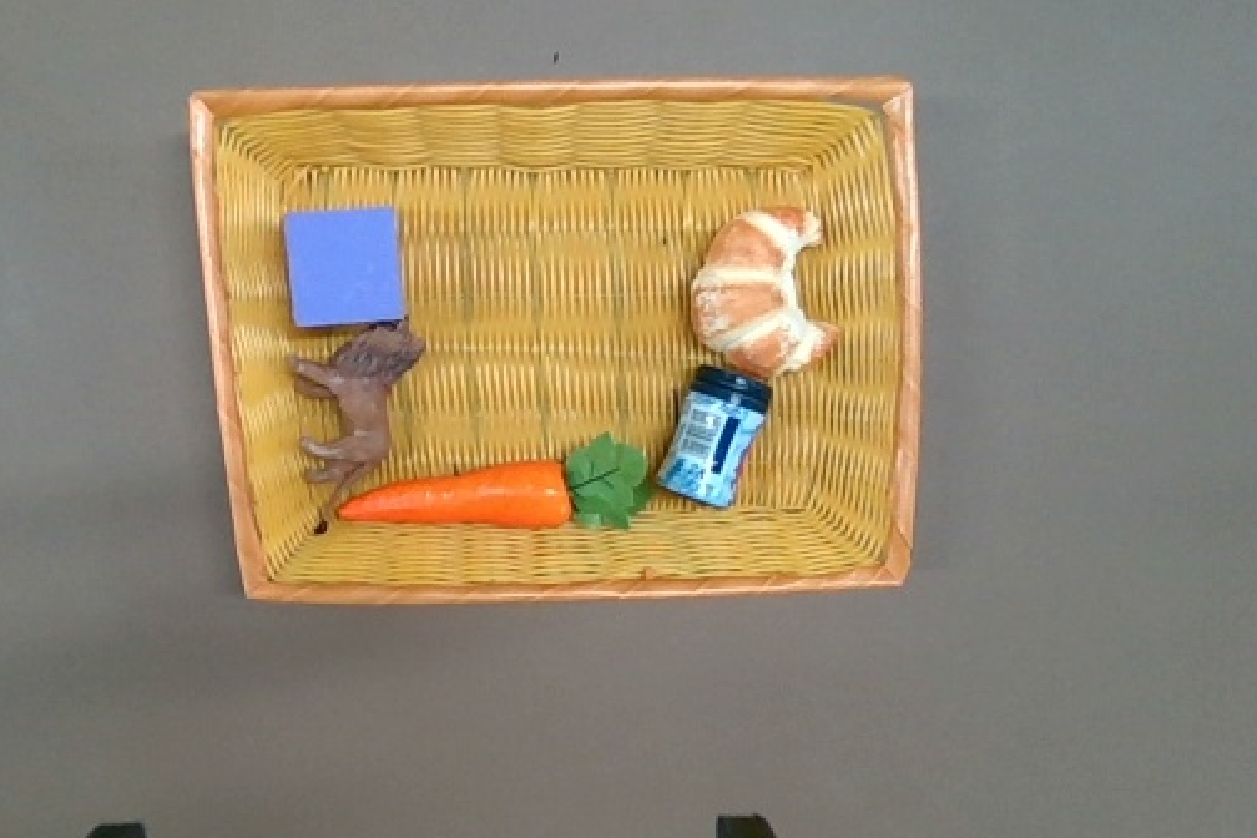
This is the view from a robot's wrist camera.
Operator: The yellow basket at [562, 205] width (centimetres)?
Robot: 39.4 centimetres
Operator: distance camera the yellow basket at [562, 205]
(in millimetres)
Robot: 581 millimetres
